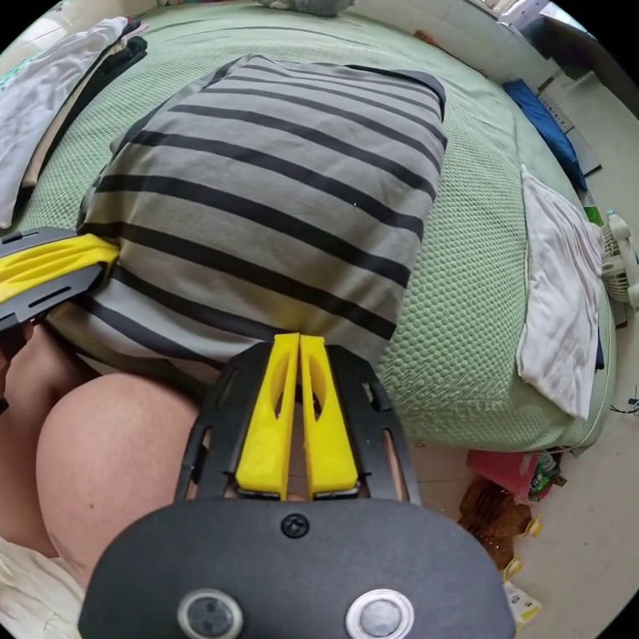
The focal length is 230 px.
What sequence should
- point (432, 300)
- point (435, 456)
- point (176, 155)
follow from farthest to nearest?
point (435, 456), point (432, 300), point (176, 155)

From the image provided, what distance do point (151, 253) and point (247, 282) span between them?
0.062 metres

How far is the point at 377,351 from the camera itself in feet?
0.509

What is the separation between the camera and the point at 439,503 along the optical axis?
2.031 ft

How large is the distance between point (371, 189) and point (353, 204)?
1.7 centimetres

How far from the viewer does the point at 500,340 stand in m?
0.184

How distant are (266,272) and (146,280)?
0.252 ft

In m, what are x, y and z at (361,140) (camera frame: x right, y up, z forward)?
(0.029, 0.120, 0.132)

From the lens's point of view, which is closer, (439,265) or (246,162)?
(246,162)

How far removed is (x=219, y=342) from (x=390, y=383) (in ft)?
0.400

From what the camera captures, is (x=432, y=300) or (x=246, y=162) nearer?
(x=246, y=162)

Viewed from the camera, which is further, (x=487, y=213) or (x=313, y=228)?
(x=487, y=213)

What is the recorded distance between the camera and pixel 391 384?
16.5 cm

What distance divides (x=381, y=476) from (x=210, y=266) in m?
0.127

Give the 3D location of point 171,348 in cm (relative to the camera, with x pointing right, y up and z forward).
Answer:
(-8.7, -1.5, 12.1)

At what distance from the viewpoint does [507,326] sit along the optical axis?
7.49 inches

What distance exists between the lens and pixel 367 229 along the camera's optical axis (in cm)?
13.3

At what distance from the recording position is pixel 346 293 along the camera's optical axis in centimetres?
13.8

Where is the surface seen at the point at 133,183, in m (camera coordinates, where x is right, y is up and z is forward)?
(-0.118, 0.093, 0.110)

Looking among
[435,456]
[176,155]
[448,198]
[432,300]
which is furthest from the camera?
[435,456]

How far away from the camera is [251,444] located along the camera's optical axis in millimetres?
63

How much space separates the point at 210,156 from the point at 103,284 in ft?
0.358

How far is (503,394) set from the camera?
0.625ft
